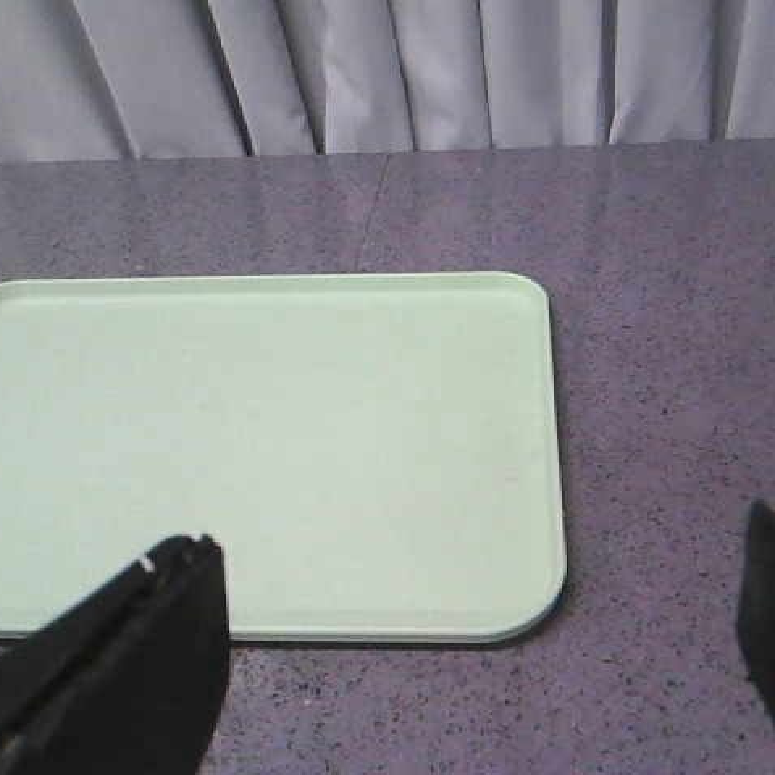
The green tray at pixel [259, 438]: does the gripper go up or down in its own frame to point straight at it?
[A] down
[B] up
[A]

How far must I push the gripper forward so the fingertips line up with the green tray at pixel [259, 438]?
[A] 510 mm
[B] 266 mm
[B]

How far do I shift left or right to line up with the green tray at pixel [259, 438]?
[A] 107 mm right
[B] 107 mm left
[B]

